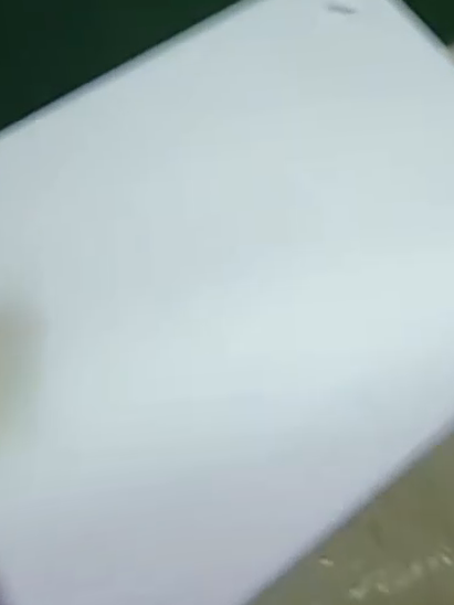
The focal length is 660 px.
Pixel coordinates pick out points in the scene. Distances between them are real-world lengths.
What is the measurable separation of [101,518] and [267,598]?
0.360 meters

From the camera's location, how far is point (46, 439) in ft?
0.603

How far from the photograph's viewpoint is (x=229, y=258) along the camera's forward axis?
205 millimetres

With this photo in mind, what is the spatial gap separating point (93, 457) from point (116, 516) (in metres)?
0.015

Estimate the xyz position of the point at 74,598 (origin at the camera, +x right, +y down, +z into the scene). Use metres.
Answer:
(-0.035, 0.067, 0.175)

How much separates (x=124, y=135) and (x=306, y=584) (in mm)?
404

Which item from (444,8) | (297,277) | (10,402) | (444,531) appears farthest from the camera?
(444,8)

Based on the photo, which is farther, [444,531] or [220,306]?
[444,531]

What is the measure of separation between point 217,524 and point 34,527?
0.146 ft

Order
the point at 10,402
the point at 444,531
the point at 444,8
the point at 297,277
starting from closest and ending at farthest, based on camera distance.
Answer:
the point at 10,402 < the point at 297,277 < the point at 444,531 < the point at 444,8

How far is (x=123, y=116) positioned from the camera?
0.653ft

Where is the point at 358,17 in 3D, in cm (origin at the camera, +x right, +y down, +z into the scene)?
(4.6, -9.9, 21.2)

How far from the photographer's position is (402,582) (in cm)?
51.0

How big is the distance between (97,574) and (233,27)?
0.161 metres

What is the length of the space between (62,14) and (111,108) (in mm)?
594

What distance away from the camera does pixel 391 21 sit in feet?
0.692

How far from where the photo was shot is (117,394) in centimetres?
19.0

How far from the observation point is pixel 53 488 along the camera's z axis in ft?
0.594

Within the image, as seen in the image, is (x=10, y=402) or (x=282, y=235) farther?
(x=282, y=235)

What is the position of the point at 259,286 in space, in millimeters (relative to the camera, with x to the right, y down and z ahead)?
(10, -6, 206)

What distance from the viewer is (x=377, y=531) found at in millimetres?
513

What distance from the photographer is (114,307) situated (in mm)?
195

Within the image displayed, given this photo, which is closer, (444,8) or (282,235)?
(282,235)
